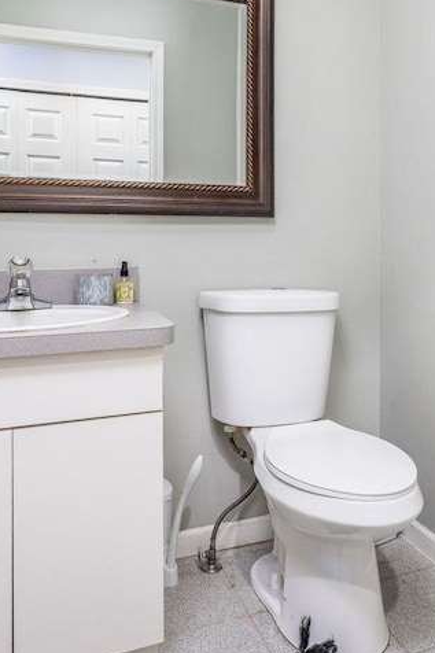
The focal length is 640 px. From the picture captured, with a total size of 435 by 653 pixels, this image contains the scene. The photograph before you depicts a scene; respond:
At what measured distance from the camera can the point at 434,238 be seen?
190 cm

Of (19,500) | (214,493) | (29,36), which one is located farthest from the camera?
(214,493)

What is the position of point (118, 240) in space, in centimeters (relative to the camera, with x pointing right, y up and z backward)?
(-29, 26, -194)

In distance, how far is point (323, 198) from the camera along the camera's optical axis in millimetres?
2130

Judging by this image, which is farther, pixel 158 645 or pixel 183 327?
pixel 183 327

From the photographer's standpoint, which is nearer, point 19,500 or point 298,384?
point 19,500

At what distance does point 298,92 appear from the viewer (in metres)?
2.05

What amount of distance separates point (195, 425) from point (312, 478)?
65 cm

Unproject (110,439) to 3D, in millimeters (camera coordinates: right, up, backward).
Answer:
(-226, -238, -1489)

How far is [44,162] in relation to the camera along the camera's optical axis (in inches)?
72.5

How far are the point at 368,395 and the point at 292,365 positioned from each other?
51cm

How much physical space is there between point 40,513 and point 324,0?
1763 millimetres

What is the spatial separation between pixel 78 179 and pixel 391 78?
109cm

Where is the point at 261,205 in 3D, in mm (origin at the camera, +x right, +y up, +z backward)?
(144, 397, -2032)

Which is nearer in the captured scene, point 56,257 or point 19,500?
point 19,500

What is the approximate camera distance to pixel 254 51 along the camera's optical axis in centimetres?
197

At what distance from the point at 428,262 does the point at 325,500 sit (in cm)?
86

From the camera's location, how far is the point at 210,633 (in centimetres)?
174

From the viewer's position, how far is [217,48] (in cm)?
194

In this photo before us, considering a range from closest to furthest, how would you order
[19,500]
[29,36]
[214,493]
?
[19,500]
[29,36]
[214,493]

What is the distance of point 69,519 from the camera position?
1486mm

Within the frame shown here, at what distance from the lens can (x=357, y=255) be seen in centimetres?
220

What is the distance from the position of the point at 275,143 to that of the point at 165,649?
145cm
